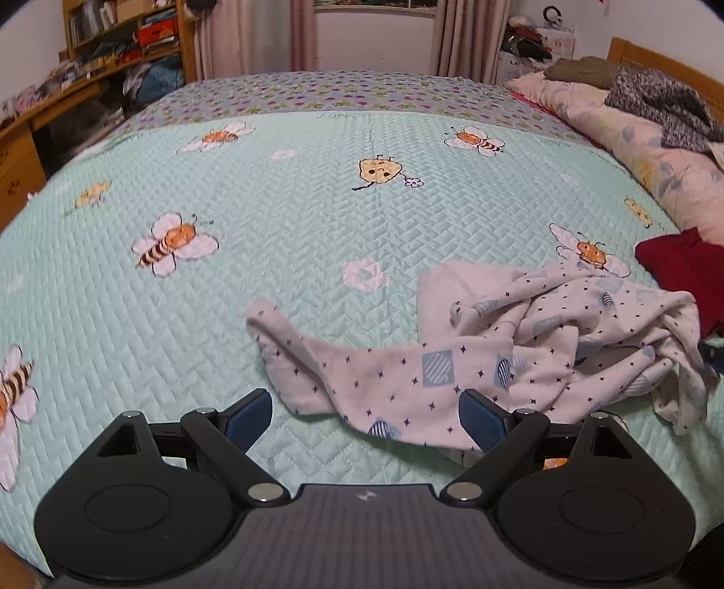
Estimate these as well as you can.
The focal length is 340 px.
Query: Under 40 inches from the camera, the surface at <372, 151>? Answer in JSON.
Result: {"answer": true}
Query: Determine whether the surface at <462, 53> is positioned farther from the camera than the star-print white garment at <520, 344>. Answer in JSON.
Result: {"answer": true}
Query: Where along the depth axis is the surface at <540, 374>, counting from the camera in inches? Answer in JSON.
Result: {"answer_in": 9.4}
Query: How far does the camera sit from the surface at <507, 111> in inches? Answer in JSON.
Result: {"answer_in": 36.9}
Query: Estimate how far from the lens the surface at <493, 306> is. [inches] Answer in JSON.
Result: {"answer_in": 10.2}
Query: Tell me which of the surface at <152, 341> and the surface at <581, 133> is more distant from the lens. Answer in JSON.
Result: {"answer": "surface at <581, 133>"}
